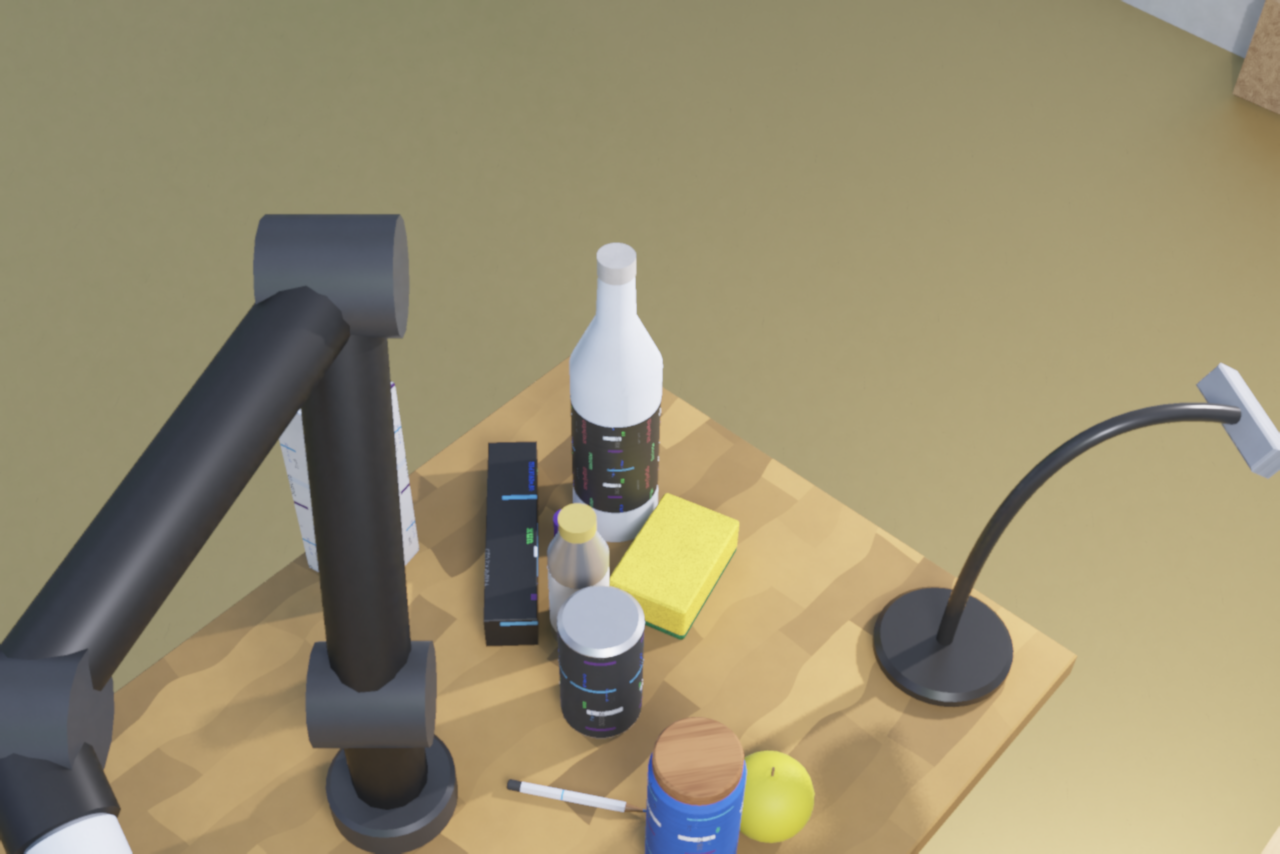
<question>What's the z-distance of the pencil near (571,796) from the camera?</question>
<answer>3.8 feet</answer>
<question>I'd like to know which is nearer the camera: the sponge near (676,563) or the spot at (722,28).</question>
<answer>The sponge near (676,563)</answer>
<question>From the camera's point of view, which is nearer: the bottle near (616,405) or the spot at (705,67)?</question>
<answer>The bottle near (616,405)</answer>
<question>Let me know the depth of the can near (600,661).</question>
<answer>3.7 feet</answer>
